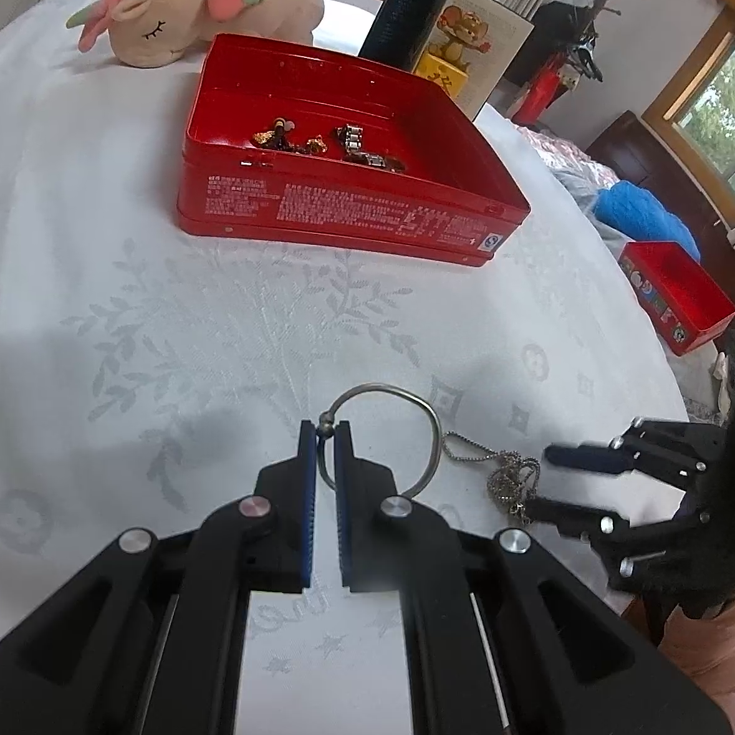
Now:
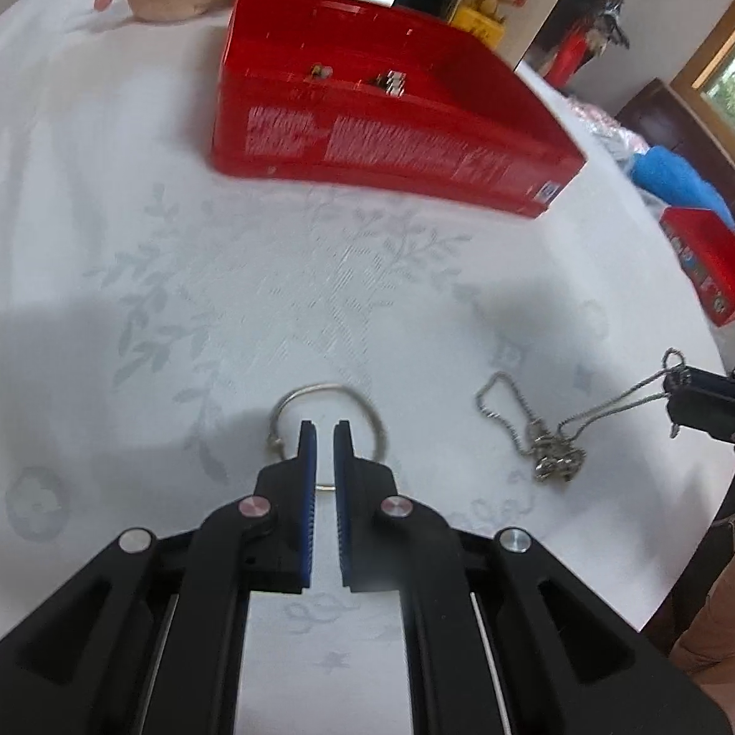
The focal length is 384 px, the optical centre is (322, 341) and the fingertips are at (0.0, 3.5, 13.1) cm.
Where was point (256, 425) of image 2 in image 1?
[211, 462]
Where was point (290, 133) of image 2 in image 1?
[245, 197]
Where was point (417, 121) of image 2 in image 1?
[361, 185]
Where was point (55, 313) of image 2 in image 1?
[39, 349]
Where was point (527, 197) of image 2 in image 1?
[470, 248]
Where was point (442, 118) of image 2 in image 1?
[386, 180]
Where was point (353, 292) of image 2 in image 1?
[297, 344]
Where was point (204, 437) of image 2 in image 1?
[165, 470]
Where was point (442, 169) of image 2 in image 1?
[386, 227]
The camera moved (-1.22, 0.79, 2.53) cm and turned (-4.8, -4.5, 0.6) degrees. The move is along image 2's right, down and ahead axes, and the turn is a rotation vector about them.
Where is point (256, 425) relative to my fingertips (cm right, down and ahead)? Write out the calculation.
Match in image 1: (211, 462)
Lens distortion: too large to triangulate
Depth by eye ≈ 14.7 cm
Right of the camera = (x − centre x) × depth / focal length = (256 − 322) × 14.7 / 384 = -2.5 cm
Down from the camera = (y − centre y) × depth / focal length = (425 − 341) × 14.7 / 384 = 3.2 cm
Offset = (right, down, depth) − fingertips = (-2.5, 3.2, 14.7) − (0.0, 3.5, 13.1) = (-2.5, -0.3, 1.6) cm
Between the fingers? no
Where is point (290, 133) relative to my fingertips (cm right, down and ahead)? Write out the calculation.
Match in image 1: (245, 197)
Lens distortion: too large to triangulate
Depth by eye ≈ 17.6 cm
Right of the camera ≈ -1.7 cm
Down from the camera ≈ -10.7 cm
Offset = (right, down, depth) − fingertips = (-1.7, -10.7, 17.6) − (0.0, 3.5, 13.1) = (-1.7, -14.2, 4.5) cm
Between the fingers? no
